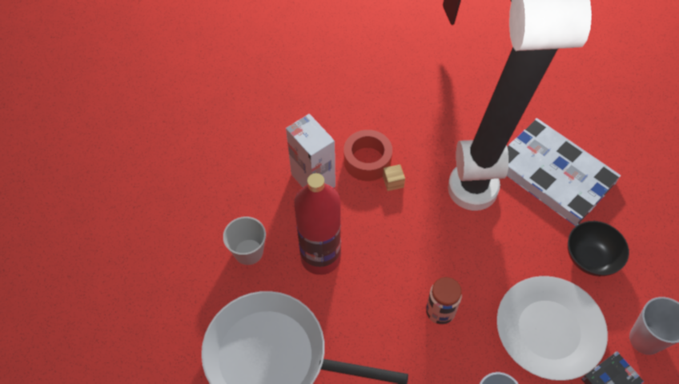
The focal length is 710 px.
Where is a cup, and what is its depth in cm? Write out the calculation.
Pixel: (245, 239)
Opposite edges: (244, 217), (244, 264)
Span in pixels = 264 − 217 = 47 px
Actual span ≈ 10.0 cm
Distance from the camera = focal length × actual span ÷ span in pixels = 710 × 10.0 ÷ 47 = 151.1 cm
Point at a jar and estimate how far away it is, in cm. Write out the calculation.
Pixel: (443, 300)
Opposite edges: (429, 295), (458, 305)
Span in pixels = √((458 − 429)² + (305 − 295)²) = 31 px
Actual span ≈ 5.8 cm
Distance from the camera = focal length × actual span ÷ span in pixels = 710 × 5.8 ÷ 31 = 132.8 cm
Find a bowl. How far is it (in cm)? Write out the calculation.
Pixel: (597, 248)
Opposite edges: (568, 248), (628, 248)
Span in pixels = 628 − 568 = 60 px
Actual span ≈ 12.3 cm
Distance from the camera = focal length × actual span ÷ span in pixels = 710 × 12.3 ÷ 60 = 145.6 cm
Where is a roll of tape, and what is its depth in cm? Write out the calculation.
Pixel: (367, 142)
Opposite edges: (367, 130), (367, 180)
Span in pixels = 180 − 130 = 50 px
Actual span ≈ 12.1 cm
Distance from the camera = focal length × actual span ÷ span in pixels = 710 × 12.1 ÷ 50 = 171.8 cm
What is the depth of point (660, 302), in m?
1.376
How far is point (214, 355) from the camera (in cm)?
140.8
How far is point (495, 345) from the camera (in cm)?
143.4
